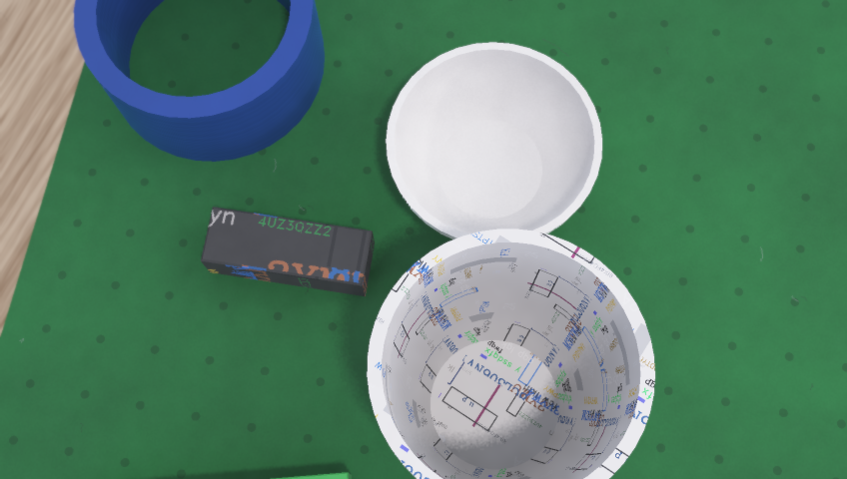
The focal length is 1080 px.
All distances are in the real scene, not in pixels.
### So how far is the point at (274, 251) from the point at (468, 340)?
approx. 8.4 centimeters

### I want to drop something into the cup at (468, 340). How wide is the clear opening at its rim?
approx. 8.0 centimeters

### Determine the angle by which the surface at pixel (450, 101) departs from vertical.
approx. 37 degrees

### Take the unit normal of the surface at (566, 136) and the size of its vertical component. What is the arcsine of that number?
approx. 32 degrees

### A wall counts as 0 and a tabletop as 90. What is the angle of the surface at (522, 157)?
approx. 90 degrees

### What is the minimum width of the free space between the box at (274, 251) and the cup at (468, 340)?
approx. 3.2 centimeters

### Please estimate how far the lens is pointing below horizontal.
approx. 74 degrees

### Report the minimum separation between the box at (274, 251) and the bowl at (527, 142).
approx. 1.8 centimeters

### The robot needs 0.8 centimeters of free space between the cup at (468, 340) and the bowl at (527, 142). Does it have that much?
yes

